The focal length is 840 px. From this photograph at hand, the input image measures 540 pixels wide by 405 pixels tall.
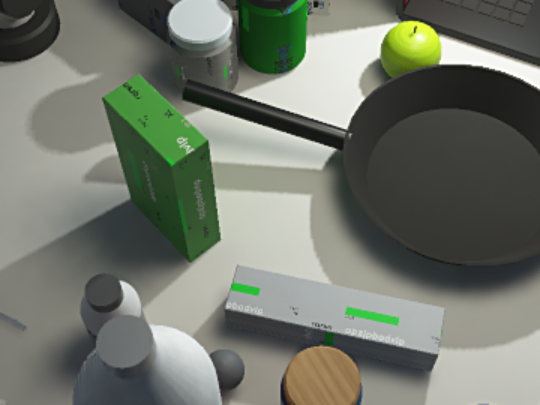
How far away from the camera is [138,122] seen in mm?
697

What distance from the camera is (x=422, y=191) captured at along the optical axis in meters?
0.85

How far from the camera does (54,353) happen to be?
766 mm

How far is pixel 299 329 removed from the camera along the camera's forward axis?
0.74 meters

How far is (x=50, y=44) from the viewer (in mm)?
959

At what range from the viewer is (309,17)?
0.98 metres

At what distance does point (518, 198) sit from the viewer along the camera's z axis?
2.770ft

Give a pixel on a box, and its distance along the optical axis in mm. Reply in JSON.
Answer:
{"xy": [165, 167], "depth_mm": 687}

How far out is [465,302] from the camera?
788mm
